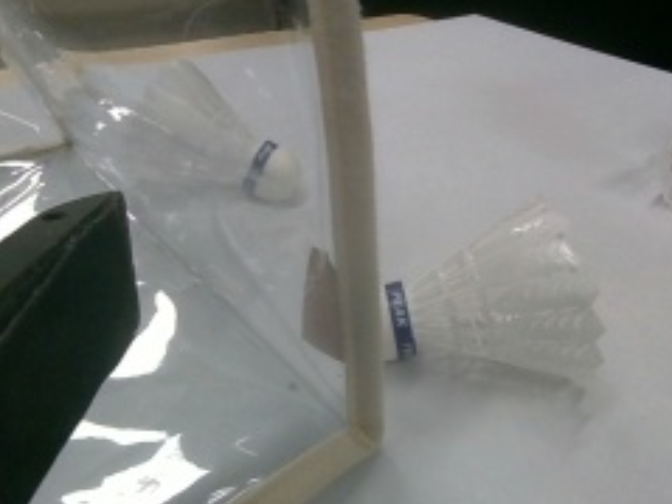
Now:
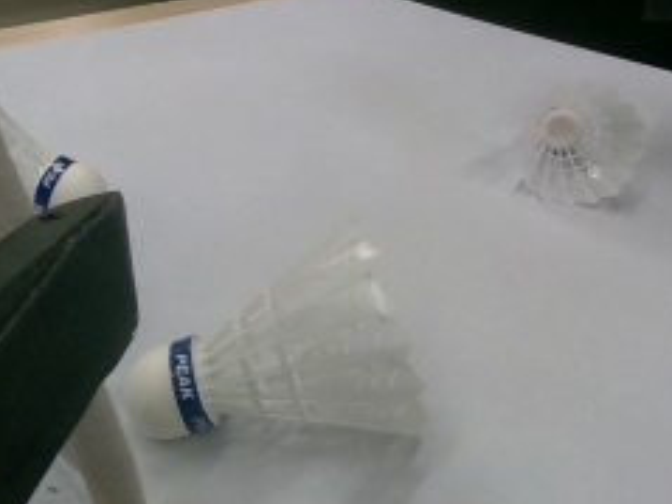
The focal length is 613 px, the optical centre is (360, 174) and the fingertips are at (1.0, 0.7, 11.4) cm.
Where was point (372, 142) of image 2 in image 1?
[515, 153]
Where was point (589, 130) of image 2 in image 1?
out of view
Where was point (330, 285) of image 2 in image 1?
[525, 243]
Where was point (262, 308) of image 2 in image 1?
[463, 260]
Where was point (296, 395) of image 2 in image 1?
[491, 331]
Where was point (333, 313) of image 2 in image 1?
[529, 265]
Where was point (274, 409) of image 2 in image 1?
[468, 344]
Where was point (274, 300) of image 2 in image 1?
[474, 254]
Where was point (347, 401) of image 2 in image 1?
[535, 339]
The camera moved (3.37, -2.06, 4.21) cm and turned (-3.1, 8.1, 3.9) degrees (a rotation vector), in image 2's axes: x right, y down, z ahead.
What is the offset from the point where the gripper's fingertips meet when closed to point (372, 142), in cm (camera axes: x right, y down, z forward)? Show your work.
In image 1: (515, 153)
Lens distortion: small
Corrected for the turn = (515, 153) rotated by (3.1, -8.1, -3.9) degrees = (423, 113)
Parallax in x = 423 - 372 = 51 px
Pixels from centre = 423 - 360 = 63 px
Depth = (focal length * move right - pixels from centre * move ahead) / parallax = (613 * 3.37 - 63 * 4.21) / 51 = (2065.81 - 265.23) / 51 = 1800.58 / 51 = 35.3 cm
Right of the camera = (x - centre x) * depth / focal length = (372 - 360) * 35.3 / 613 = 0.7 cm
Down from the camera = (y - centre y) * depth / focal length = (142 - 174) * 35.3 / 613 = -1.8 cm
Offset = (right, down, depth) - fingertips = (0.7, -1.8, 35.3) - (1.0, 0.7, 11.4) = (-0.3, -2.5, 23.9) cm
Between the fingers? no
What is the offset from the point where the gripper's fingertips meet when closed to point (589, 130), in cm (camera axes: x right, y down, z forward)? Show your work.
In image 1: out of view, so can't triangulate
Depth ≈ 33.1 cm
Right of the camera = (x - centre x) * depth / focal length = (589 - 360) * 33.1 / 613 = 12.4 cm
Down from the camera = (y - centre y) * depth / focal length = (130 - 174) * 33.1 / 613 = -2.4 cm
Offset = (right, down, depth) - fingertips = (12.4, -2.4, 33.1) - (1.0, 0.7, 11.4) = (11.4, -3.1, 21.7) cm
Between the fingers? no
